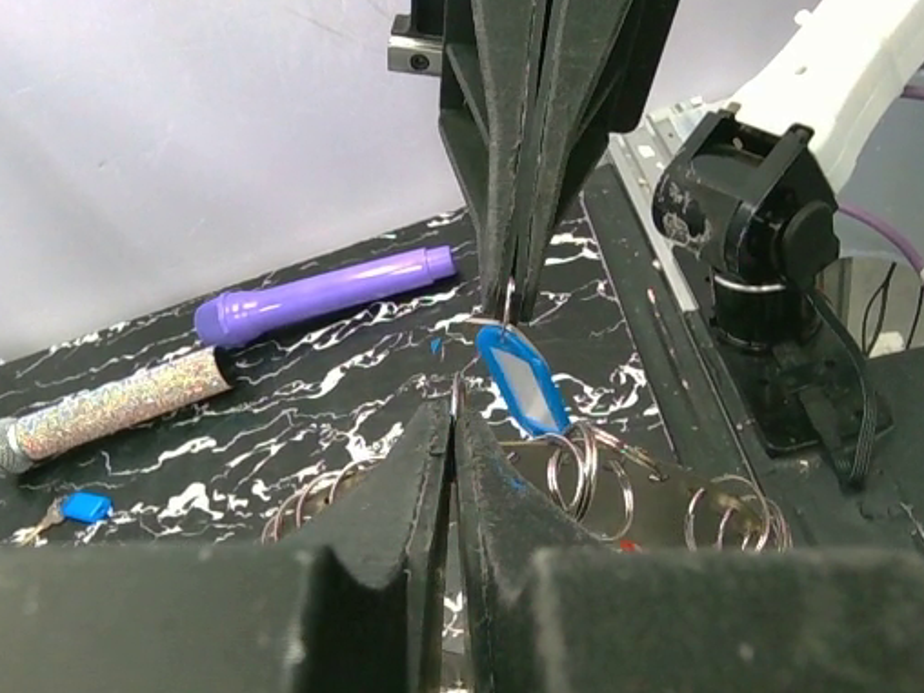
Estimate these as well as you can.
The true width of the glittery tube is 1.5 inches.
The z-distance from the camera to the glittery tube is 23.3 inches.
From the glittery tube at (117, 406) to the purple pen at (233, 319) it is 4.7 inches.
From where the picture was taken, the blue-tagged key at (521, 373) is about 7.4 inches away.
